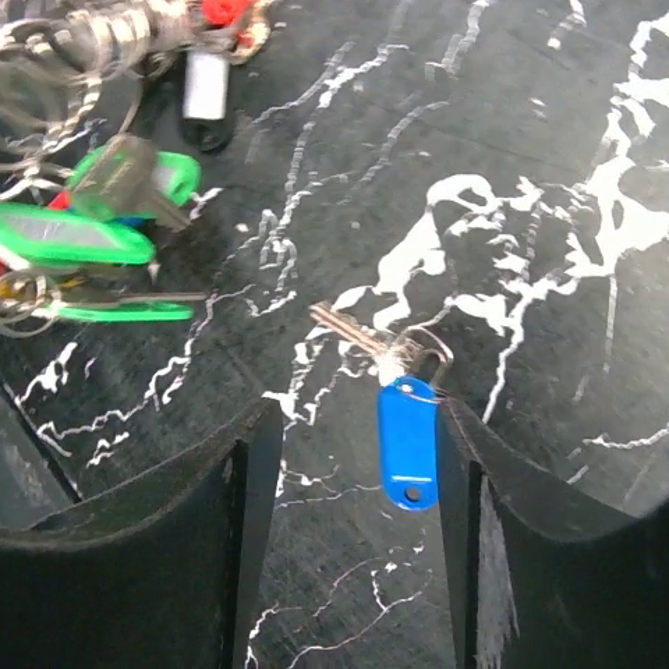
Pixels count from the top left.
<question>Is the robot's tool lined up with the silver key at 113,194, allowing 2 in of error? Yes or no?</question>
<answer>No.</answer>
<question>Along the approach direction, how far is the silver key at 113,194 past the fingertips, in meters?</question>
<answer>0.049 m.</answer>
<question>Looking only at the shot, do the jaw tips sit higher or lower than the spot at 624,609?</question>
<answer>Higher.</answer>
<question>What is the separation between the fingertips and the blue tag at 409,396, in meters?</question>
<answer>0.062 m.</answer>
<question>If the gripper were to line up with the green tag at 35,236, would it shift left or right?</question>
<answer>Left.</answer>
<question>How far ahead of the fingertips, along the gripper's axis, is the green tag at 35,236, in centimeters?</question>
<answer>2.2 cm.</answer>
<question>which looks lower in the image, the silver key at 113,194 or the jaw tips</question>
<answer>The jaw tips.</answer>
